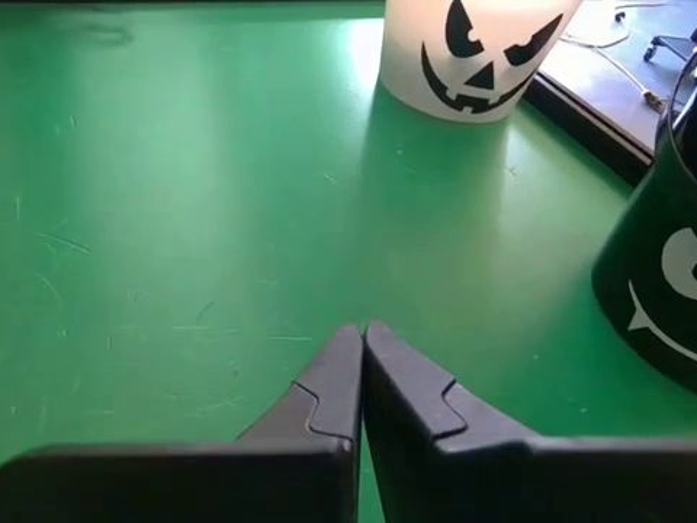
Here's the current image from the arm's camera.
the surface at column 50, row 45 observed depth:
32.3 cm.
camera range to the surface at column 389, row 127:
32.8 cm.
range to the surface at column 375, row 356:
8.6 cm.
depth of the surface at column 198, row 186:
25.1 cm.
the surface at column 575, row 408 depth from viewpoint:
20.4 cm.
farther object (the surface at column 64, row 96 | the surface at column 204, row 384):
The surface at column 64, row 96.
the surface at column 575, row 408–the surface at column 50, row 45 distance:
39.6 cm.
dist the surface at column 389, row 127 to the surface at column 64, row 96:
21.1 cm.
